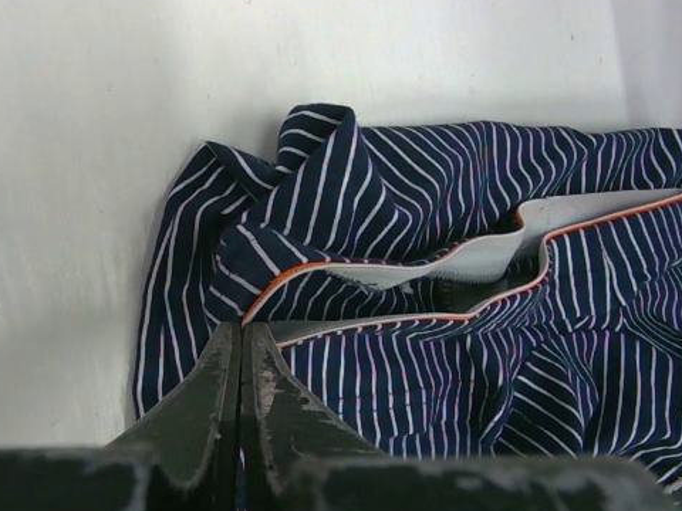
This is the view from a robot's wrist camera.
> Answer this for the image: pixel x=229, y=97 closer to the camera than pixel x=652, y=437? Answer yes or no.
yes
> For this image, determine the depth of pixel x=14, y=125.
The camera is 6 inches from pixel x=14, y=125.
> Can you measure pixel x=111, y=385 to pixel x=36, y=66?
My estimate is 4 inches.
